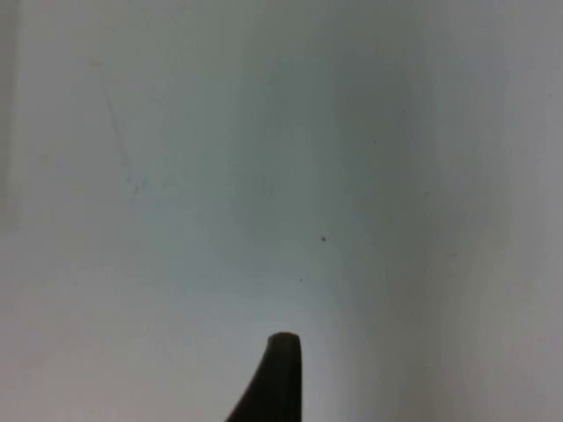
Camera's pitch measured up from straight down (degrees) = 5
